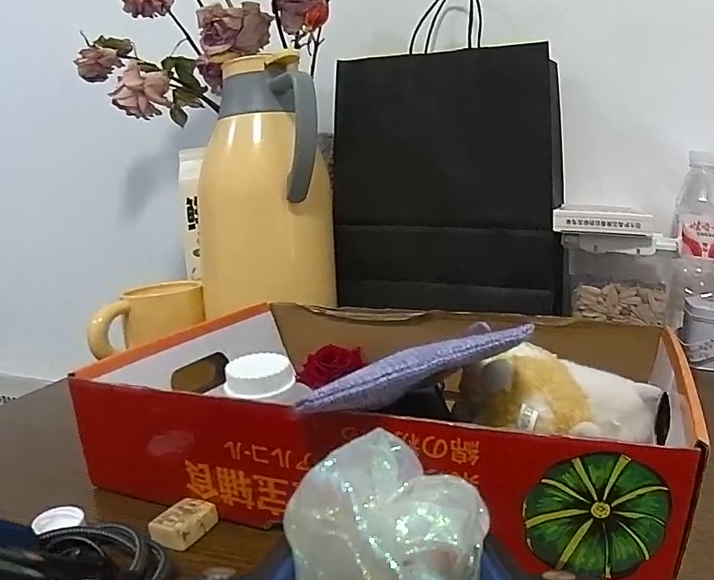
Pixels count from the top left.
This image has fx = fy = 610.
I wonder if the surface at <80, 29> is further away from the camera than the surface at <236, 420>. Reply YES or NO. YES
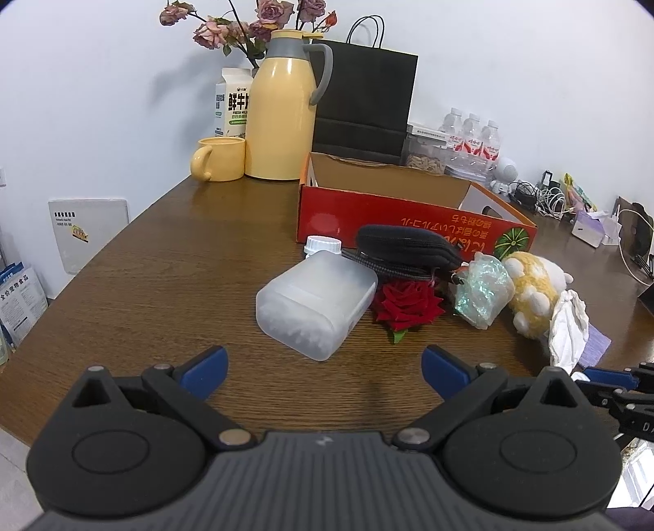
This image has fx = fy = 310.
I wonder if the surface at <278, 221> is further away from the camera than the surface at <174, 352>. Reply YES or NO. YES
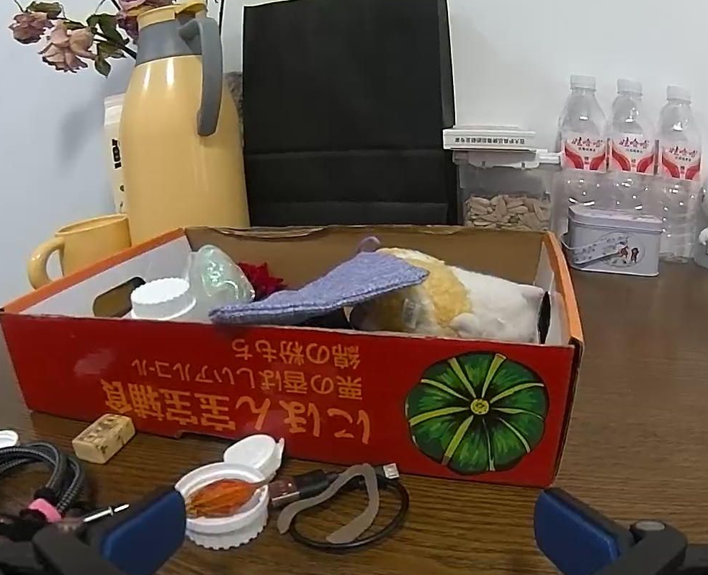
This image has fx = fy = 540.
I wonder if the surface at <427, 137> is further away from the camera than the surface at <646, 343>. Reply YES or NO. YES
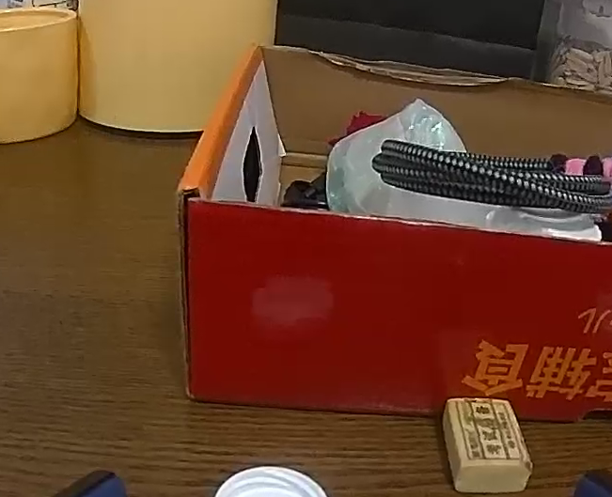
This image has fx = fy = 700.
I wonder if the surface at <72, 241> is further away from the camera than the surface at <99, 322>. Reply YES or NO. YES
